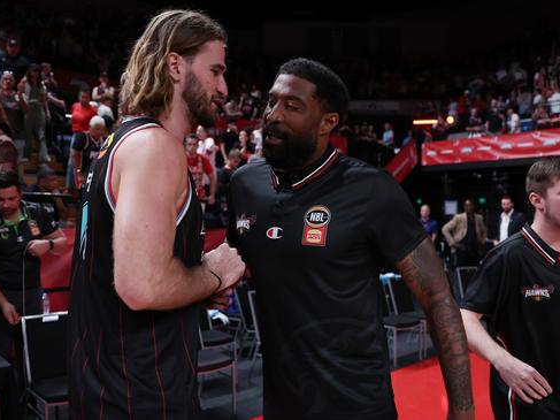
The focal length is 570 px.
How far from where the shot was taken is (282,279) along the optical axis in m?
1.84

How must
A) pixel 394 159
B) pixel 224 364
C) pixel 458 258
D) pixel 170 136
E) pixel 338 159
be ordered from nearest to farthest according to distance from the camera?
1. pixel 170 136
2. pixel 338 159
3. pixel 224 364
4. pixel 458 258
5. pixel 394 159

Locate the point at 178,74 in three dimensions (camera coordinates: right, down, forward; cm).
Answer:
(-29, -39, 163)

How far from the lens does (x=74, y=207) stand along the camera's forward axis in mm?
8990

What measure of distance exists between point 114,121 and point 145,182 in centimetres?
895

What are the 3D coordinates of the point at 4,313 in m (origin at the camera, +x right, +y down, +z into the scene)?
(-2.24, 0.84, 4.69)

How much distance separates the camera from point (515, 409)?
2.55 m

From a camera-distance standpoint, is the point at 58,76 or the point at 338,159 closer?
the point at 338,159

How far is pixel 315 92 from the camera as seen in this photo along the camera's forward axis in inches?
75.9

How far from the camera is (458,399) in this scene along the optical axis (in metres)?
1.77

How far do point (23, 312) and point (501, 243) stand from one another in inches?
156

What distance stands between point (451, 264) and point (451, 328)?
38.0 feet

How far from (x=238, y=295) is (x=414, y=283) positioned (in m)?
5.51

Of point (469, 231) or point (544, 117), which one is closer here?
point (469, 231)

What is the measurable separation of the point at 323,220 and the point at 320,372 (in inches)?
18.7

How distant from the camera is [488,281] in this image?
2.66 metres

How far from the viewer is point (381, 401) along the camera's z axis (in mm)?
1791

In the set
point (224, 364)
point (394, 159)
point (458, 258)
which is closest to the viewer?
point (224, 364)

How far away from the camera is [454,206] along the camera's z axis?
17245 millimetres

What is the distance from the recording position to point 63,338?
4.81m

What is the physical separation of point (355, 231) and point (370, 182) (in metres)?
0.18

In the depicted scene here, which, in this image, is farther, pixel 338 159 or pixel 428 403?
pixel 428 403

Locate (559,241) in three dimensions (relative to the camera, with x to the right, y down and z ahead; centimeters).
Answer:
(133, 15, 270)
